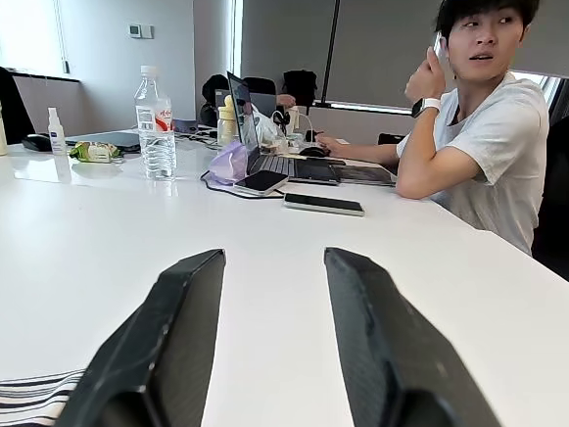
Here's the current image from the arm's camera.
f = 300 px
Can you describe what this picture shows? A two-fingered gripper reaches over a white office table holding phones, a bottle and other items, while a young man in a white T-shirt sits at the right looking to the side.
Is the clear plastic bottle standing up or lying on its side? Standing upright
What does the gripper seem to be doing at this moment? It is held open and empty over the bare part of the table, without a clear task under way.
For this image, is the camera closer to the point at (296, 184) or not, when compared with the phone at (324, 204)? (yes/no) No
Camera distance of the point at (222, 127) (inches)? 37.1
